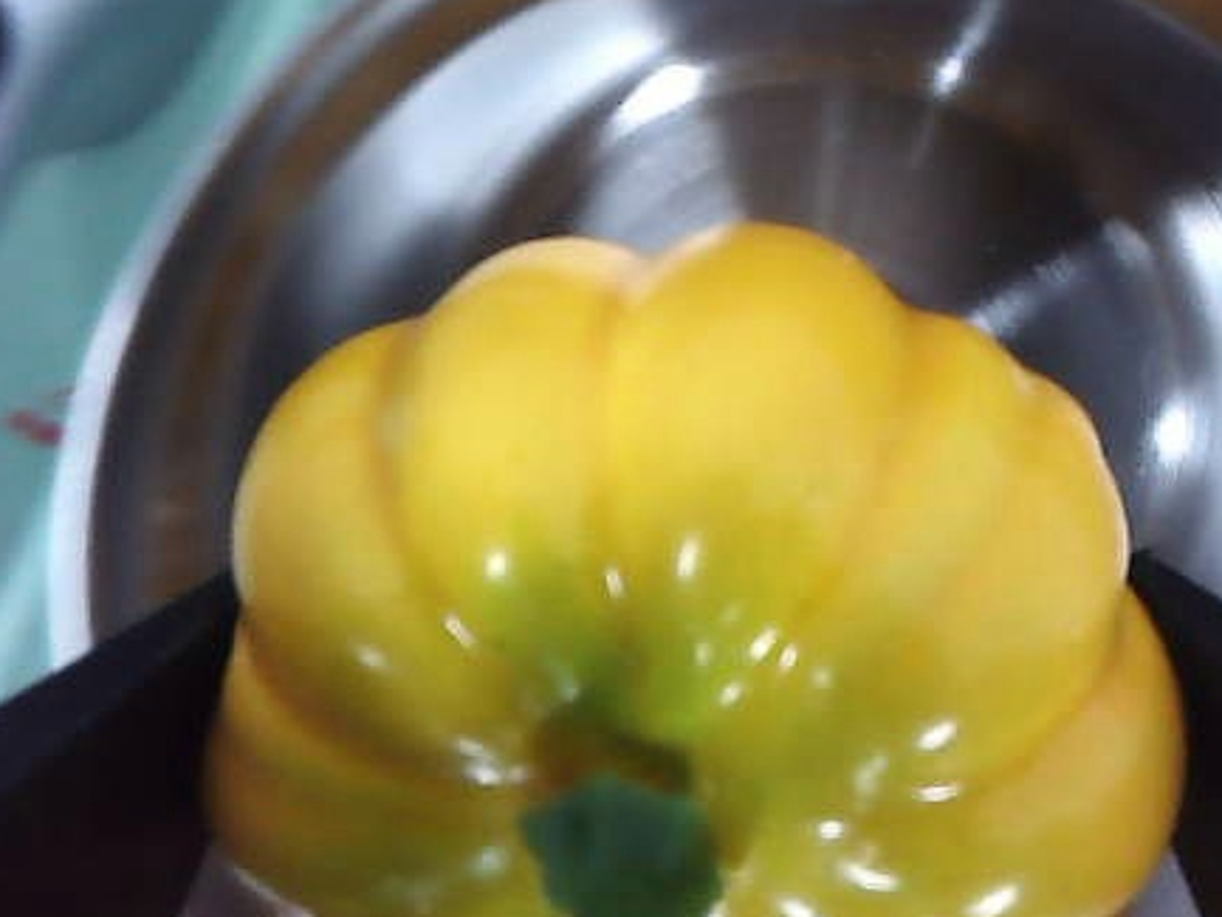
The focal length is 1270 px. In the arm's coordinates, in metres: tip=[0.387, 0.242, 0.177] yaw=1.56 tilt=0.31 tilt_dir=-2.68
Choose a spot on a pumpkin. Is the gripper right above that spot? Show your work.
Pumpkin: pixel (692, 560)
Going straight down, the gripper lands at: (696, 606)
Gap right in the image ≈ 0.005 m
Gap up in the image ≈ 0.015 m
Image right, in the arm's axes = (cos(yaw), sin(yaw)) = (cos(1.56), sin(1.56)) = (0.011, 1.000)
Image up, in the arm's axes = (-sin(yaw), cos(yaw)) = (-1.000, 0.011)
Move = gap right × image right + gap up × image up = 0.005 × (0.011, 1.000) + 0.015 × (-1.000, 0.011) = (-0.015, 0.005) m
Target = tip + move = (0.387, 0.242) + (-0.015, 0.005) = (0.372, 0.247) m
Distance to move = √((-0.015)² + 0.005²) = 0.016 m
Lined up (within 0.02 m)? 0.016 < 0.02, so yes
